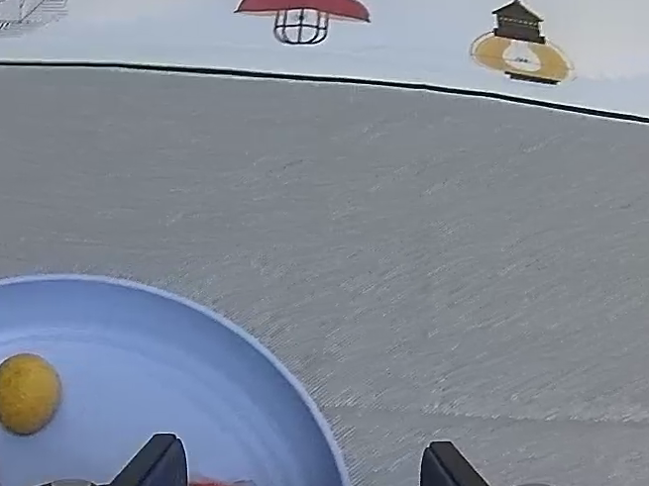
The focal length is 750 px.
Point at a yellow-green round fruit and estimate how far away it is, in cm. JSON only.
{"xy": [27, 388], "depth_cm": 24.3}
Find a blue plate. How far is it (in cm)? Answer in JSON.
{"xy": [143, 361], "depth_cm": 26.7}
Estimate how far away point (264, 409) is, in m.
0.250
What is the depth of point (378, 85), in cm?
41.0
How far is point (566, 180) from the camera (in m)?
0.367
